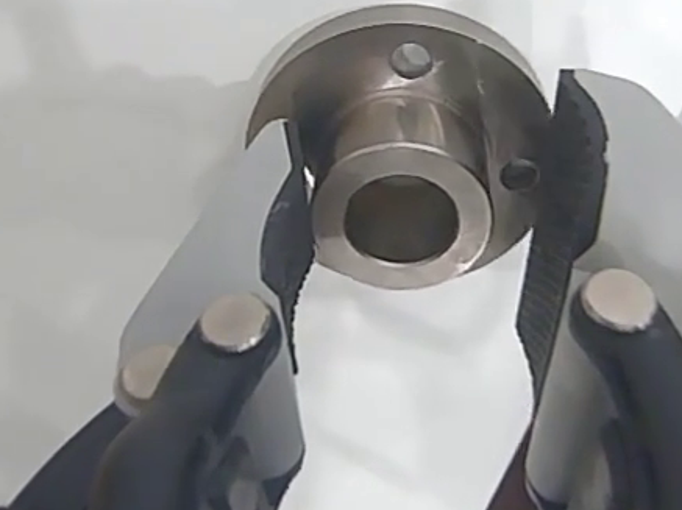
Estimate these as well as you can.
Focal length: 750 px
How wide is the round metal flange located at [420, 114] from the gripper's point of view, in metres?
About 0.038 metres.
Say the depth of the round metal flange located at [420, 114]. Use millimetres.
114 millimetres or so.
